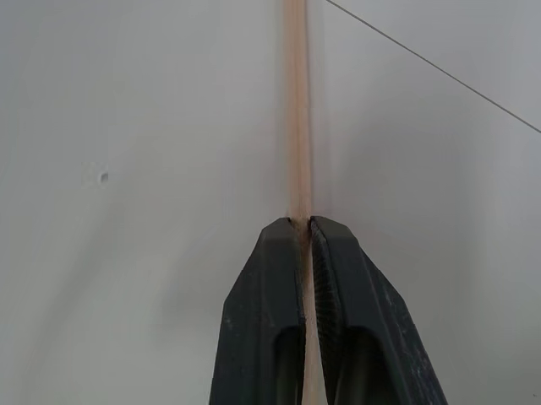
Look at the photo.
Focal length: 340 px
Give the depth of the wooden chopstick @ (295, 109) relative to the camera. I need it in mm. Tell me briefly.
Measured from the camera, the wooden chopstick @ (295, 109) is 108 millimeters away.
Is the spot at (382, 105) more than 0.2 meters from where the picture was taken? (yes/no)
No
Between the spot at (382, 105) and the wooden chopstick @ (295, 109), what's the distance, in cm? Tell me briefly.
Between the spot at (382, 105) and the wooden chopstick @ (295, 109), the distance is 3.1 centimeters.
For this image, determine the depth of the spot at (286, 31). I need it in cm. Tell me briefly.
The range from the camera to the spot at (286, 31) is 11.3 centimeters.
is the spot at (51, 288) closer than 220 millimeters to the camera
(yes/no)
Yes
